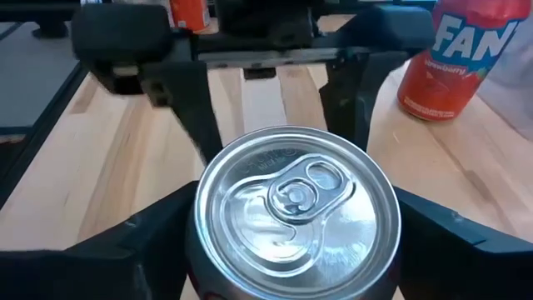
how far ahead of the gripper tips is the red can seen at <187, 12> along its axis
[metres]
Answer:
Approximately 0.33 meters.
Checking alignment with the red can seen at <187, 12>: does the arm go left or right?
Answer:
Hmm, left.
up or down, gripper frame, gripper line to the red can seen at <187, 12>, how far
[metres]
Answer:
Target offset 0.10 meters up.
